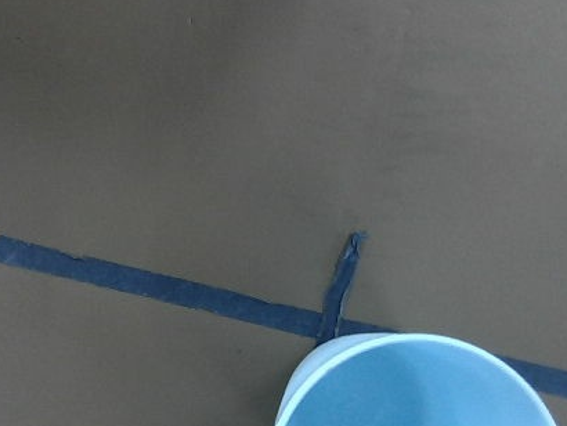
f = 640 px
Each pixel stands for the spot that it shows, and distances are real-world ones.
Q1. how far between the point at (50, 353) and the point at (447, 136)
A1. 173 mm

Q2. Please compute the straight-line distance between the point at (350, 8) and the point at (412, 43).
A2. 28 mm

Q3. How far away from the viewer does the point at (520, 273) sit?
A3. 251 mm

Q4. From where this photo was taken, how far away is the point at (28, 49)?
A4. 245 mm

